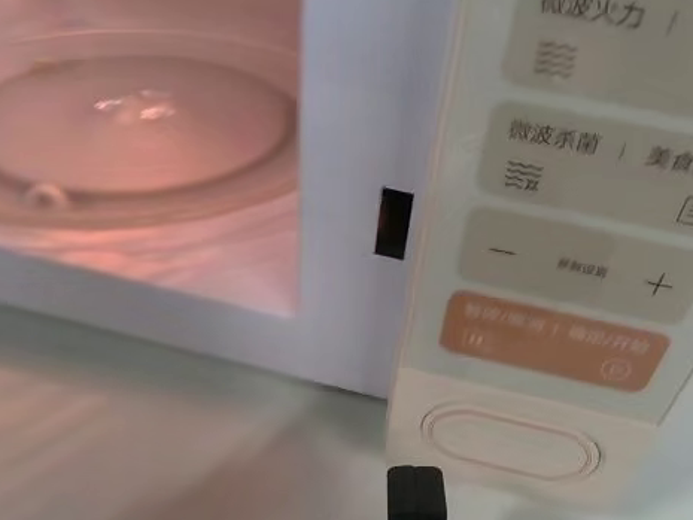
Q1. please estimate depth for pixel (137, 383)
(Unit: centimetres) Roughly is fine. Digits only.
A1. 24

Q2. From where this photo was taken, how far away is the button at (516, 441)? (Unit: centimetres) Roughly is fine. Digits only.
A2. 18

